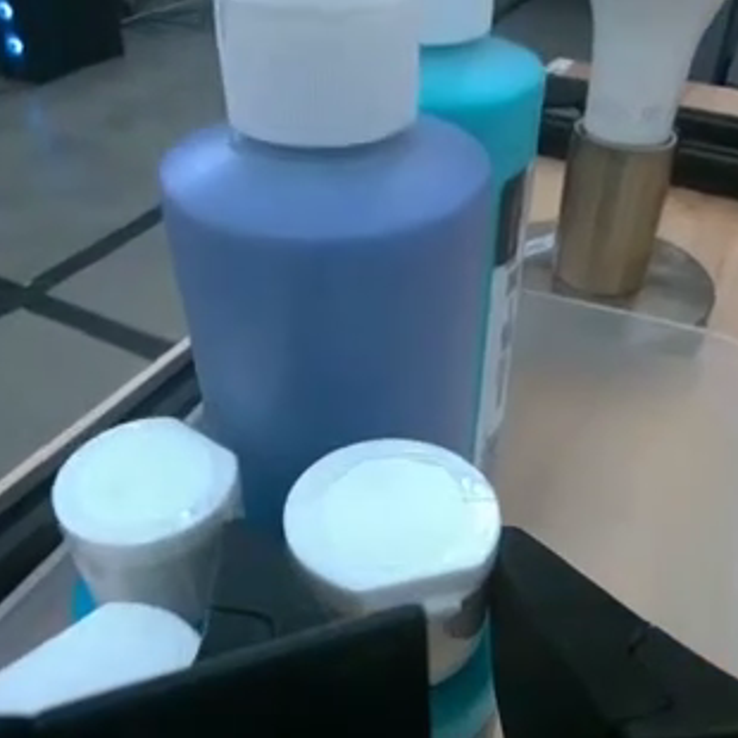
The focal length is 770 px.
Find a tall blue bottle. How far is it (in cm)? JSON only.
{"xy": [324, 191], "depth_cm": 9.9}
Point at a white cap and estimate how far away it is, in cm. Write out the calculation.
Location: (315, 46)
Opposite edges: (222, 69), (417, 69)
Apparent size = 417 - 222 = 195 px
True size ≈ 2.5 cm
Depth = focal length × true size / apparent size = 770 × 2.5 / 195 = 9.9 cm
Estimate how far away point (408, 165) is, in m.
0.103
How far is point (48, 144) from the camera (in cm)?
247.7
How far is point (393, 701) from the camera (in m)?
0.063
